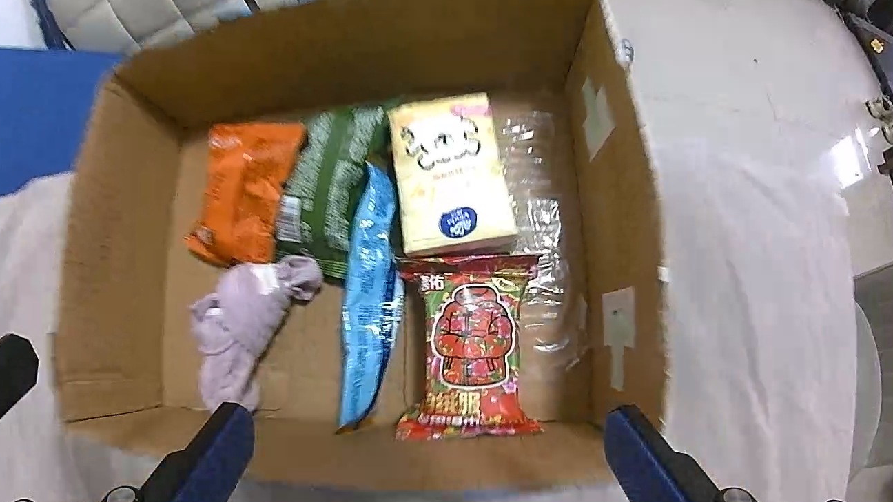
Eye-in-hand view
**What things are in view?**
An open cardboard box holds orange, green, blue and red packets, a pale yellow pack, a lilac cloth and some clear plastic.

**30 mm wide hole, the yellow tissue pack at pixel (450, 169) pass or not
Return a boolean.**
false

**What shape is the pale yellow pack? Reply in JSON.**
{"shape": "rectangular"}

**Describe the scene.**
An open cardboard box sits on a pale cloth, seen from above, with several colourful packets, a knotted lilac cloth and clear plastic inside. Dark gripper parts show at the bottom and left edges, and a shiny pale floor is visible at the upper right.

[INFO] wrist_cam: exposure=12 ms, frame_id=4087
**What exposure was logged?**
12 ms

